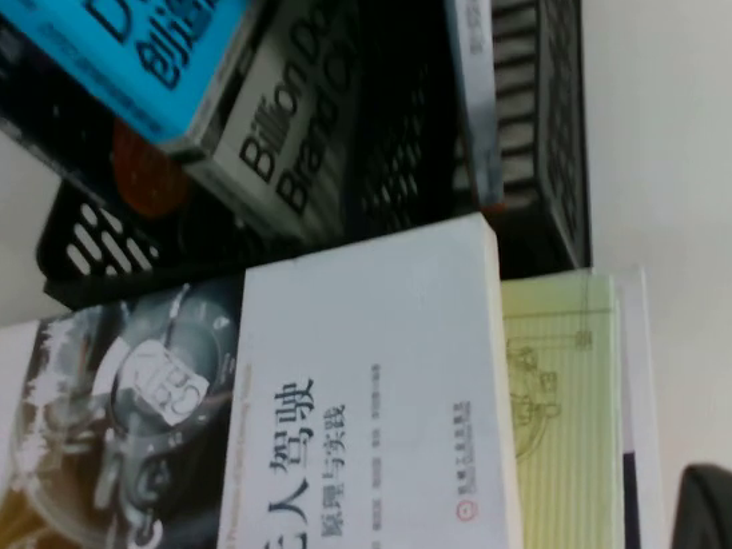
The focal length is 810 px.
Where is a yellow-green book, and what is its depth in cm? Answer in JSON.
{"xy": [560, 318], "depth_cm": 29.3}
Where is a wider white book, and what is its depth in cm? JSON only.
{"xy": [285, 434], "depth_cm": 29.4}
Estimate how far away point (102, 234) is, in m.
0.417
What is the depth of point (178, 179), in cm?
43.9
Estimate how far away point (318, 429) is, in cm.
28.9
